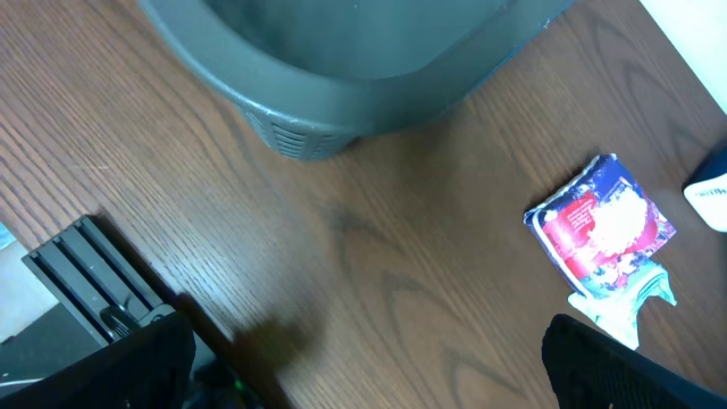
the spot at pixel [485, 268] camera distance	43.3 centimetres
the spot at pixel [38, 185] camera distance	34.4 centimetres
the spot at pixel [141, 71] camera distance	37.6 centimetres
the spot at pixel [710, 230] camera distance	51.7 centimetres
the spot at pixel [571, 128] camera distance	48.7 centimetres
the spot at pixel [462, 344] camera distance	41.6 centimetres
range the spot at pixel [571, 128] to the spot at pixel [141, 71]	51.8 centimetres
